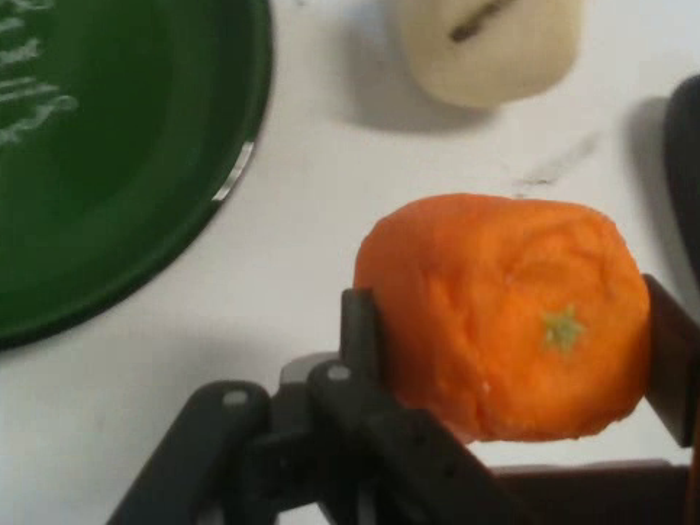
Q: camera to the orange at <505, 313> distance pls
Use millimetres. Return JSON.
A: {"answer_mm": 153}
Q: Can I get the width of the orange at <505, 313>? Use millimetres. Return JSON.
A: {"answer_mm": 49}
